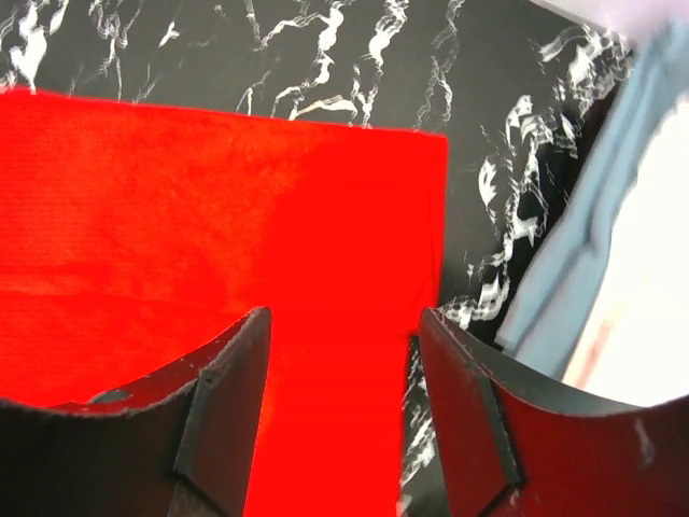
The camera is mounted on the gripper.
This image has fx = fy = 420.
Under 10 cm from the camera, the spot at column 529, row 484? -> Yes
Tell which is farther away: the spot at column 207, row 59 or the spot at column 553, row 273. -> spot at column 207, row 59
How far from the camera would you say the spot at column 382, row 175 is (cm)? No need to be exact. -> 27
how far away is the spot at column 185, row 52 from the camera in this shot
Give it in cm. No need to be exact. -> 26
distance camera the spot at column 94, row 273
Give it in cm. No need to be exact. -> 25
